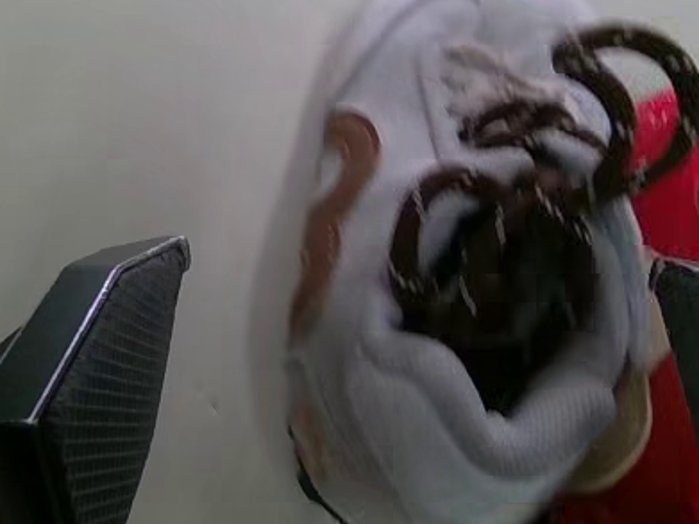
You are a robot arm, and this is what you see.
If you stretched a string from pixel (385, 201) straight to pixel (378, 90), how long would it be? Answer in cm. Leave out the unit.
2.9
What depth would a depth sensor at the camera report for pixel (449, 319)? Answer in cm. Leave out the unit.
9.6
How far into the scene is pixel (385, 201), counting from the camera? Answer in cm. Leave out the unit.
10.6
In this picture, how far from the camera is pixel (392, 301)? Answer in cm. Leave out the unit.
9.5
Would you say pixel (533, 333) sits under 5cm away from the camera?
No
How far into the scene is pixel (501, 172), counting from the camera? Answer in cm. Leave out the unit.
10.5
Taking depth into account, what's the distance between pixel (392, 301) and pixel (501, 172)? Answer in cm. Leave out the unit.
2.8
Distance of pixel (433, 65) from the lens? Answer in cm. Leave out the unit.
13.0
